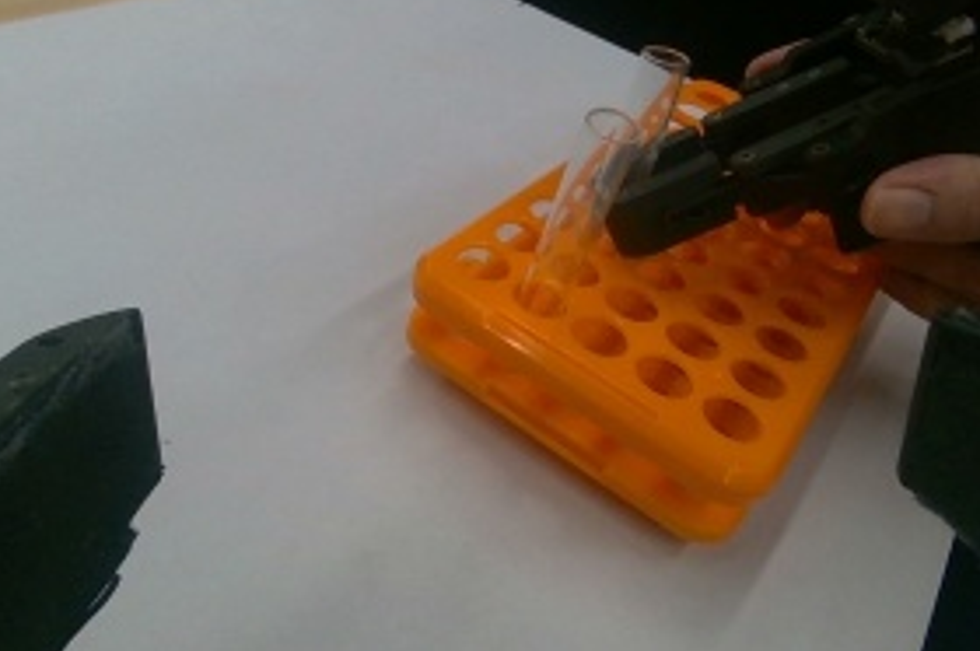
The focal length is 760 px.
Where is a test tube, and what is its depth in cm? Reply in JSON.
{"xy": [603, 148], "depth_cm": 19.1}
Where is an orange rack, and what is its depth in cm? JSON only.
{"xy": [663, 383], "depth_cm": 23.3}
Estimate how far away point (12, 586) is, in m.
0.07
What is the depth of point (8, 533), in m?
0.07
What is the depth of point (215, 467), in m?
0.23
